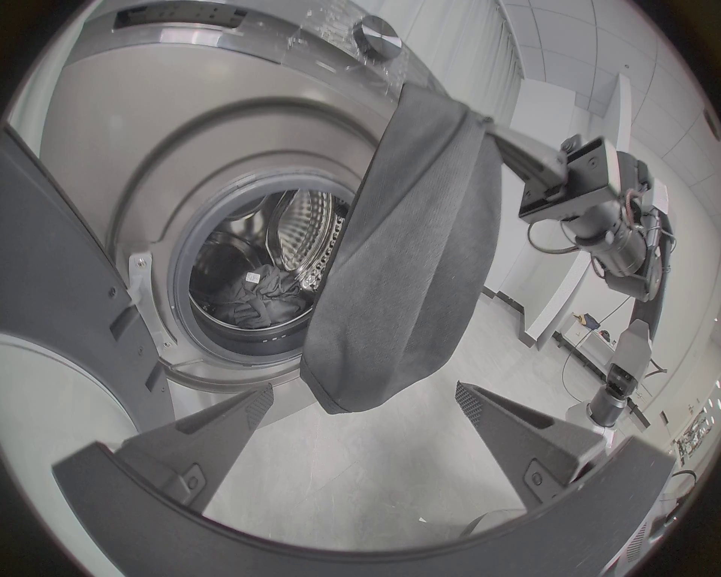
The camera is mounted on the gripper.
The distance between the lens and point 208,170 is 0.130m.
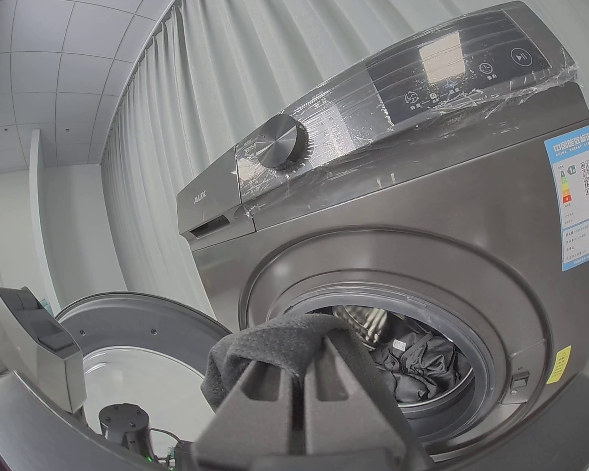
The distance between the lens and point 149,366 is 0.261m.
